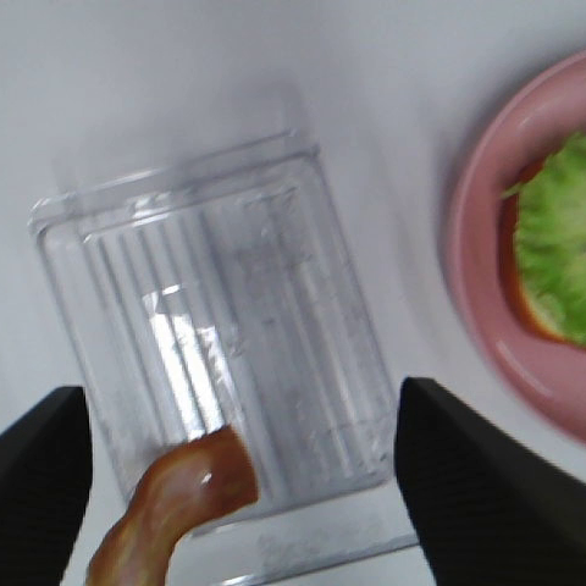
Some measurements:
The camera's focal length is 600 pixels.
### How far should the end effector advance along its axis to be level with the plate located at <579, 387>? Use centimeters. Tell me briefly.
Approximately 16.5 cm.

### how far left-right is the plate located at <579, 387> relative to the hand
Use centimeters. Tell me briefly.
Roughly 17.6 cm right.

